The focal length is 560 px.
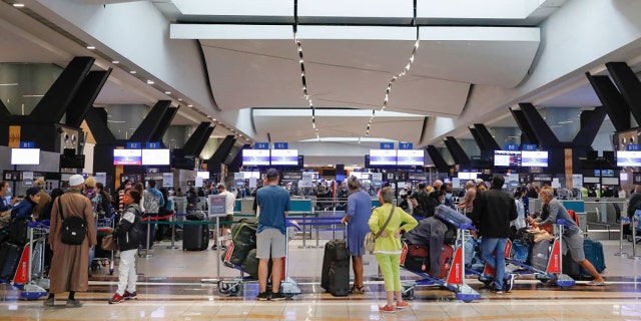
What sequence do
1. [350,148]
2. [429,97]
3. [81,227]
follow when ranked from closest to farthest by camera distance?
1. [81,227]
2. [429,97]
3. [350,148]

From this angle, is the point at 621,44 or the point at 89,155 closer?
the point at 621,44

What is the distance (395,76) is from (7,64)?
1194cm

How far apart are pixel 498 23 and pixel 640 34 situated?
4657mm

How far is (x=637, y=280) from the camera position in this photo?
29.3 ft

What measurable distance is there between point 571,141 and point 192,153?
17.5 meters

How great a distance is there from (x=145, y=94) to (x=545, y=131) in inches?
571

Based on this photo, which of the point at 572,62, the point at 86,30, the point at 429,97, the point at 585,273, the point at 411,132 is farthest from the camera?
the point at 411,132

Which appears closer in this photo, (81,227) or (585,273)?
(81,227)

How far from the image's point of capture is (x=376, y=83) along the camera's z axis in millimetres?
20938

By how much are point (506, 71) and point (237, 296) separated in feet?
40.6

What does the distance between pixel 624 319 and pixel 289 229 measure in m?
4.52

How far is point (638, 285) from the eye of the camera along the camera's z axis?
27.9ft

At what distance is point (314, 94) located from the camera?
78.5 ft

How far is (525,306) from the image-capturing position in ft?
22.7

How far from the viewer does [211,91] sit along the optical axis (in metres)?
22.4

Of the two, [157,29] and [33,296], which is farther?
[157,29]

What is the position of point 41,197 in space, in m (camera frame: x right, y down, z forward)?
(-4.48, 0.59, 8.95)

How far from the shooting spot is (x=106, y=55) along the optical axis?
12906 millimetres

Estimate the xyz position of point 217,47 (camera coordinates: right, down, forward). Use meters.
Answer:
(-3.10, -3.41, 16.88)

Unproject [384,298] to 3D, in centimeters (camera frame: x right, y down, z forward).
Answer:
(84, 182, 739)

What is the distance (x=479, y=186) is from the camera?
10688mm

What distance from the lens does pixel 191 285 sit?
328 inches
